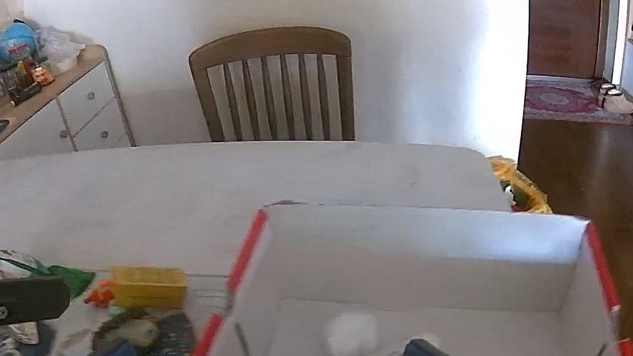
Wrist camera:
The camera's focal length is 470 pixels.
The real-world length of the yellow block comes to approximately 76 millimeters.
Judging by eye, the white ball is 374 millimeters from the camera.
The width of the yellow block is 42 millimeters.
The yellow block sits 437 millimeters from the camera.
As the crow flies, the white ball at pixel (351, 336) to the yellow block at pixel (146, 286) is 200 millimeters.
